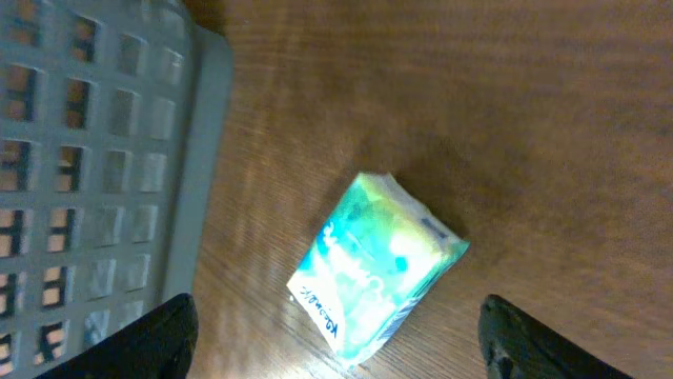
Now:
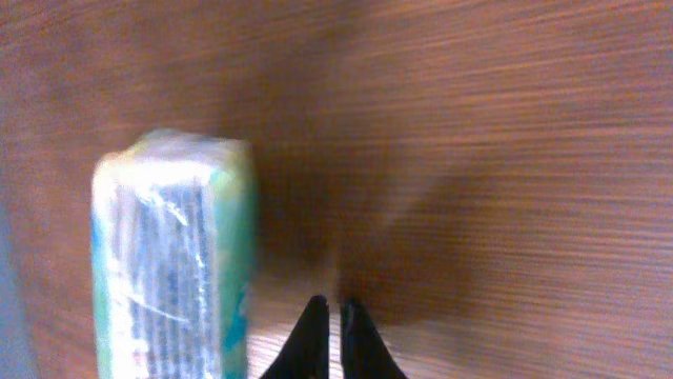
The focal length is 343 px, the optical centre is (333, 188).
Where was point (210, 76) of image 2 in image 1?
[453, 151]
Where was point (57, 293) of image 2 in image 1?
[238, 247]
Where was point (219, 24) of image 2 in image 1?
[475, 120]
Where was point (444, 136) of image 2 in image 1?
[651, 267]
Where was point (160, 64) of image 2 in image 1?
[409, 126]
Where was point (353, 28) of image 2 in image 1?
[596, 167]
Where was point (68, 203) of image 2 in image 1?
[278, 189]
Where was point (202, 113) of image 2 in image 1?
[435, 173]
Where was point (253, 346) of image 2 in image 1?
[416, 350]
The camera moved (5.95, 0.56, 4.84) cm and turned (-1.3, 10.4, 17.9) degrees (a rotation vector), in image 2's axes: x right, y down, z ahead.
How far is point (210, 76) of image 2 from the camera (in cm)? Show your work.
In image 1: (453, 151)
Lens distortion: small
Without the rotation = (453, 151) rotated by (1.3, -10.4, -17.9) degrees = (370, 121)
Disparity in x = 370 - 210 = 160 px
Pixels from centre = 370 - 333 = 37 px
Depth = (focal length × move right - pixels from centre × move ahead) / disparity = (343 × 5.95 - 37 × 4.84) / 160 = (2040.85 - 179.08) / 160 = 1861.77 / 160 = 11.6 cm
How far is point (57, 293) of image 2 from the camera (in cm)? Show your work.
In image 1: (238, 247)
Lens distortion: small
Without the rotation = (238, 247) rotated by (1.3, -10.4, -17.9) degrees = (192, 281)
Disparity in x = 192 - 57 = 135 px
Pixels from centre = 192 - 333 = -141 px
Depth = (focal length × move right - pixels from centre × move ahead) / disparity = (343 × 5.95 - (-141) × 4.84) / 135 = (2040.85 - (-682.44)) / 135 = 2723.29 / 135 = 20.2 cm
